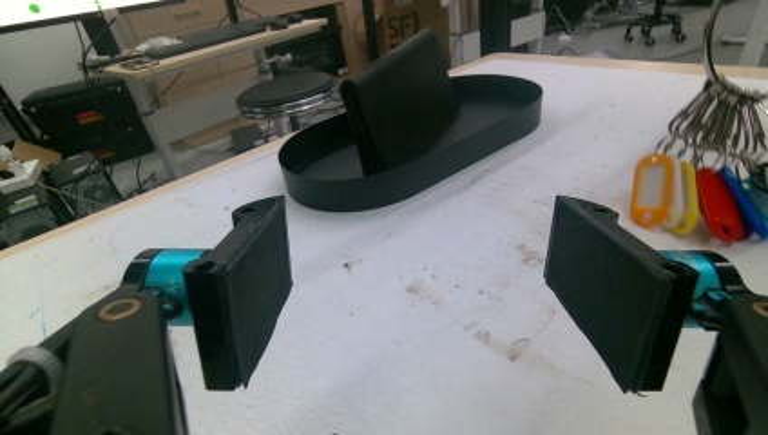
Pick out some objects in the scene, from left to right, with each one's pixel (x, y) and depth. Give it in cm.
cardboard box: [22, 151], 200.3 cm
black storage case: [100, 118], 217.8 cm
black keyboard: [194, 40], 145.2 cm
round black stool: [287, 95], 112.1 cm
black oval tray: [319, 164], 40.3 cm
black wallet: [397, 107], 35.0 cm
yellow key tag: [654, 174], 26.2 cm
yellow key tag: [689, 222], 23.3 cm
red key tag: [718, 207], 23.2 cm
blue key tag: [752, 216], 22.3 cm

